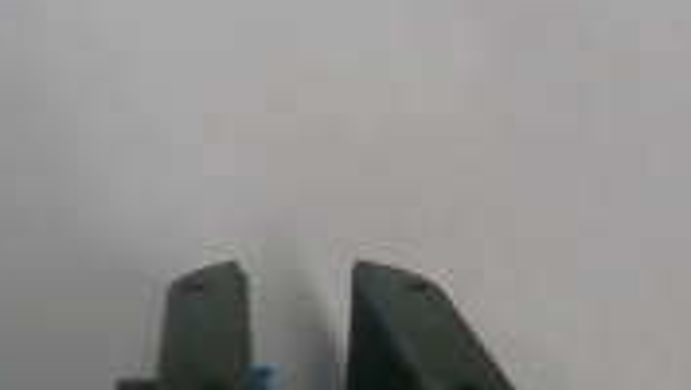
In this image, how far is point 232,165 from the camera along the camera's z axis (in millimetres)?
131

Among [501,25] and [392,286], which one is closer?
[392,286]

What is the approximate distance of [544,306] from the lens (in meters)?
0.127

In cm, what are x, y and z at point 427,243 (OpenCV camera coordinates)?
(1.2, 0.8, 12.9)

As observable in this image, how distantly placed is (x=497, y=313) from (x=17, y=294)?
0.072 metres

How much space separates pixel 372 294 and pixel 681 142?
65mm

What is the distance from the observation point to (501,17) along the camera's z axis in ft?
0.462

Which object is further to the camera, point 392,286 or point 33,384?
point 33,384

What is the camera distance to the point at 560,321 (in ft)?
0.413

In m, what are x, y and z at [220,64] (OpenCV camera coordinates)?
(-0.020, -0.020, 0.136)

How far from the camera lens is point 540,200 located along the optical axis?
0.432 feet

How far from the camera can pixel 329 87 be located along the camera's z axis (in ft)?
0.446

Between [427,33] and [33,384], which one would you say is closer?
[33,384]

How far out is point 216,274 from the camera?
0.391ft

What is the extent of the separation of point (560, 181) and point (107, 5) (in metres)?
0.076

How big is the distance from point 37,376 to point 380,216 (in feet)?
0.186

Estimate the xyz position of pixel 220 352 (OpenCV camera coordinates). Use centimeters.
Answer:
(-1.3, 1.6, 8.3)

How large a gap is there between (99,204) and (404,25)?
5.5 cm

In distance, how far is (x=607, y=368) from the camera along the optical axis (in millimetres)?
124

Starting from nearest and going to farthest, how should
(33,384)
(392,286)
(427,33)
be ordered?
(392,286) → (33,384) → (427,33)

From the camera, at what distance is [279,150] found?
0.132 meters

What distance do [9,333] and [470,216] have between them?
7.1cm

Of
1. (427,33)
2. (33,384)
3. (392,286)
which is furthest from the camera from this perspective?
(427,33)
